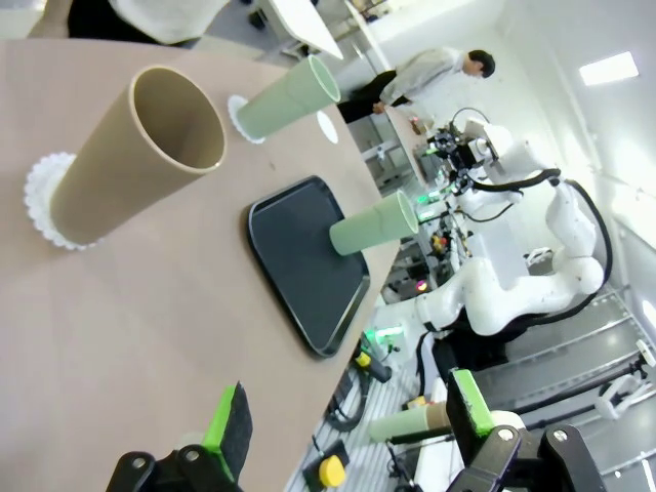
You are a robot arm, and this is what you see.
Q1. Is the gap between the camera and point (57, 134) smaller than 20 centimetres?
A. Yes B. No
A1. B

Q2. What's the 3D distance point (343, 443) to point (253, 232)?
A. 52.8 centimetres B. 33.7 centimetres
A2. A

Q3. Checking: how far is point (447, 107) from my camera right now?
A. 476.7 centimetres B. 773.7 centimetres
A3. A

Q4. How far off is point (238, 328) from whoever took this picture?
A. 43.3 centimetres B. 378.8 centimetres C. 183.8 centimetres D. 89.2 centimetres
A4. A

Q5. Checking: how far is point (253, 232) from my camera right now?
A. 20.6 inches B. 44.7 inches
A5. A

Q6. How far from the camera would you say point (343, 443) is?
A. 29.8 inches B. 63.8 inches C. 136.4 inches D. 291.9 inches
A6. A

